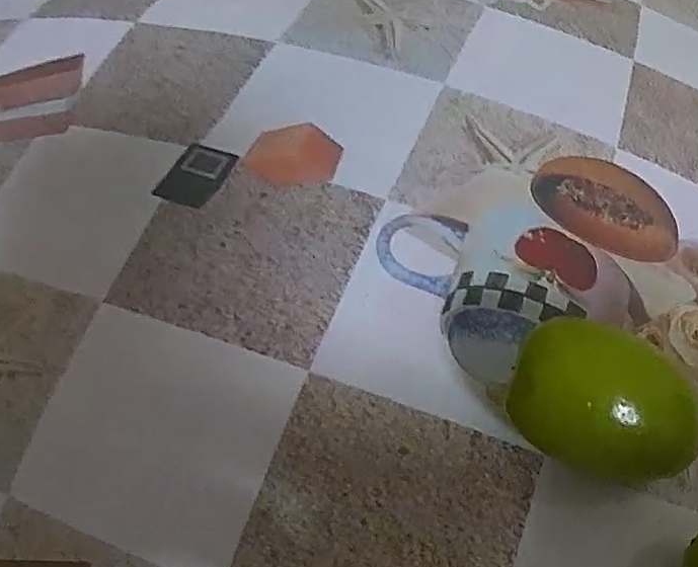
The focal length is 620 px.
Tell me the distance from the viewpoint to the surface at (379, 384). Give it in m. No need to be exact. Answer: 0.16 meters
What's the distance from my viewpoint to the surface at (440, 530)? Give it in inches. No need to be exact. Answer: 6 inches
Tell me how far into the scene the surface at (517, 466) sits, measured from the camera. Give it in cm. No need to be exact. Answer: 15 centimeters
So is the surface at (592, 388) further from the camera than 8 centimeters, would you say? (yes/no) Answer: Yes
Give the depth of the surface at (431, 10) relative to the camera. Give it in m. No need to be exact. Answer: 0.25 meters
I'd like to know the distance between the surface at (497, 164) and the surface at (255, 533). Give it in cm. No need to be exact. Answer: 14 centimeters
